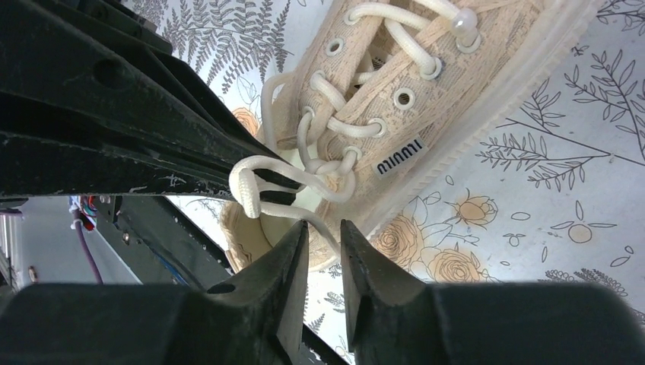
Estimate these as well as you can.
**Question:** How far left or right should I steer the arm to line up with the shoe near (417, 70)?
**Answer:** 3.7 cm to the right

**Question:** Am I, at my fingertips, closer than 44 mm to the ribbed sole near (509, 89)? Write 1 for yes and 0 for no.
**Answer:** 0

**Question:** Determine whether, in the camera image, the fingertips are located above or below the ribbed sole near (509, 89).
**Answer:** below

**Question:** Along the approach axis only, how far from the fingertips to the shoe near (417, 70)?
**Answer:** about 3.6 cm

